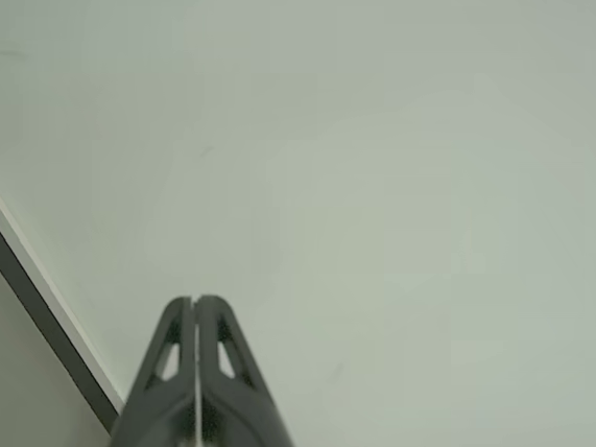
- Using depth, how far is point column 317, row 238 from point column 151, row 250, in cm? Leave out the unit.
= 23.8
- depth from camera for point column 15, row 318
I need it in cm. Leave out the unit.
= 72.0
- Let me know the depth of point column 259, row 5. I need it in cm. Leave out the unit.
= 60.3
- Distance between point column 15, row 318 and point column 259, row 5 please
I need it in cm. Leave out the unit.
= 56.9
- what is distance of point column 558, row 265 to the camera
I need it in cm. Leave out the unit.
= 77.8
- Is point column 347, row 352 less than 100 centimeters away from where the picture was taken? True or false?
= True.
